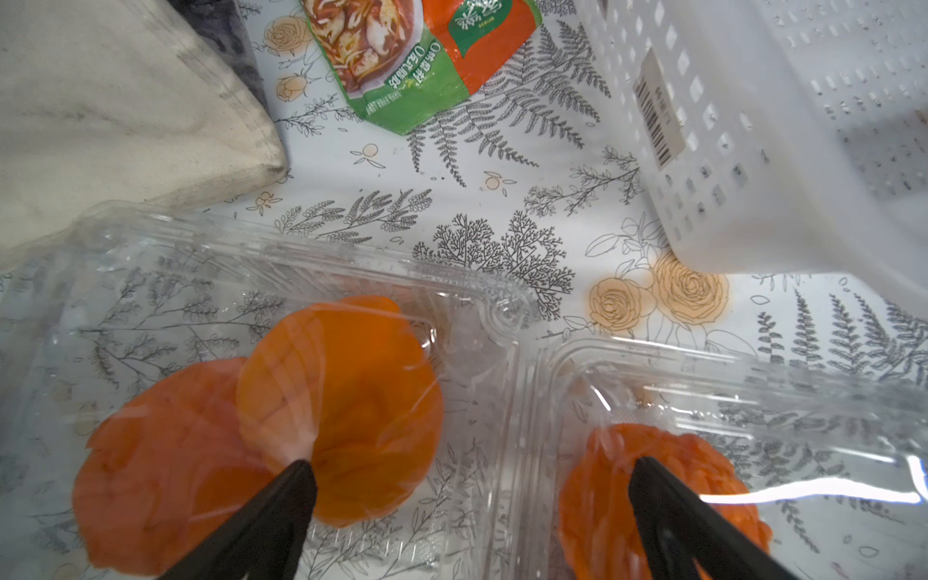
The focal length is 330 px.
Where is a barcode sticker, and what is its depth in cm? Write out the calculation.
Position in the image: (659, 115)
Edges: (642, 64), (673, 159)
Apparent size = √((673 - 642)² + (159 - 64)²) = 100 px
Actual size ≈ 3.9 cm
Distance = focal length × actual size / apparent size = 330 × 3.9 / 100 = 12.9 cm
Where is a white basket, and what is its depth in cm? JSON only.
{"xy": [794, 186], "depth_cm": 7.0}
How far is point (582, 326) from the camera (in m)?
0.166
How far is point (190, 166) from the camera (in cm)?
17.8
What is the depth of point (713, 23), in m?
0.077
